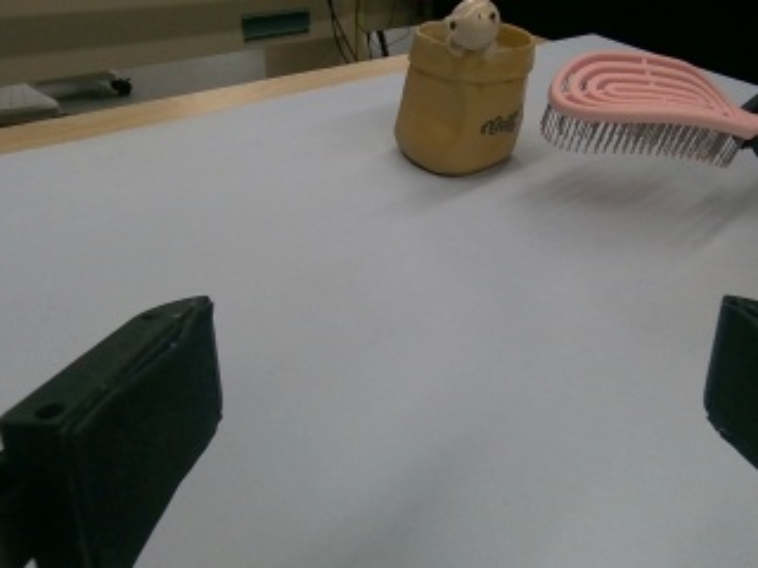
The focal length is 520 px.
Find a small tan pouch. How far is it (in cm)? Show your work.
Position in the image: (458, 121)
Endpoints: (403, 85), (521, 108)
Apparent size = sqrt((521 - 403)^2 + (108 - 85)^2) = 120 px
True size ≈ 7.6 cm
Depth = focal length * true size / apparent size = 520 * 7.6 / 120 = 32.9 cm
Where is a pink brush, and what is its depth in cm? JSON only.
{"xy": [636, 102], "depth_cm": 28.1}
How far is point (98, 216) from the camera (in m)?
0.27
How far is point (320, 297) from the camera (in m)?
0.23
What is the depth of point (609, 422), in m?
0.19
